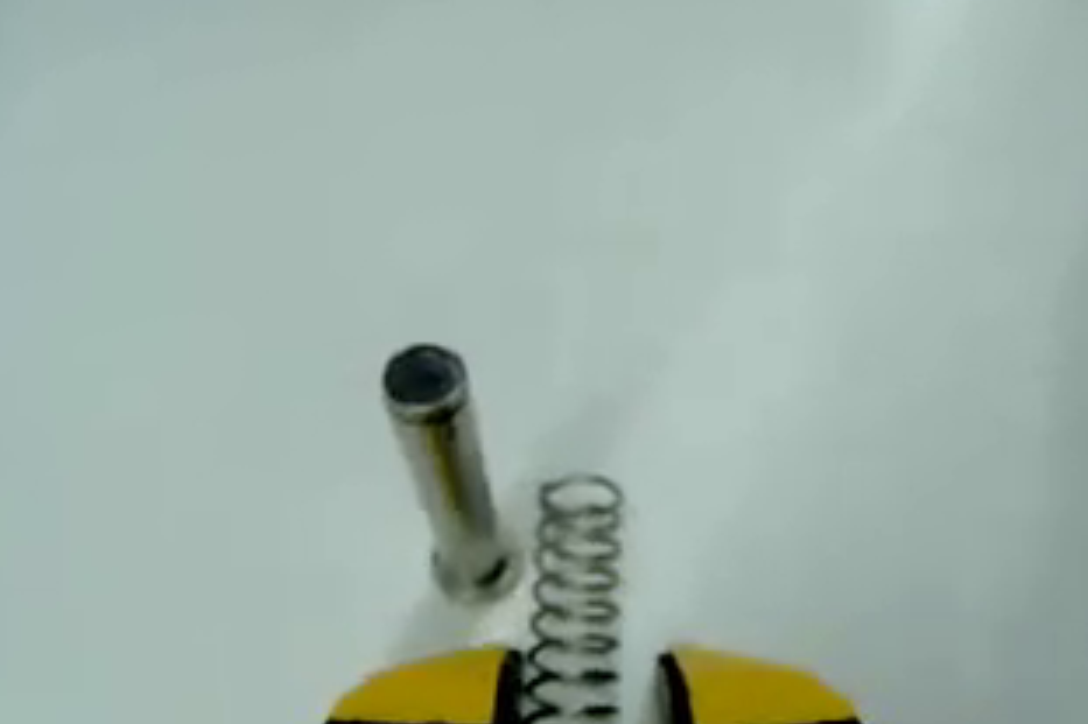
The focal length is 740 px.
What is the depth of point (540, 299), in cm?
18.1
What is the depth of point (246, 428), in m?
0.154
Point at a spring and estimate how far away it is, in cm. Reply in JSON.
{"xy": [571, 673], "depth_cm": 11.7}
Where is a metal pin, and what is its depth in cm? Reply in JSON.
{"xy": [432, 400], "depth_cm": 8.9}
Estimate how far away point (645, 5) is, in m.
0.313
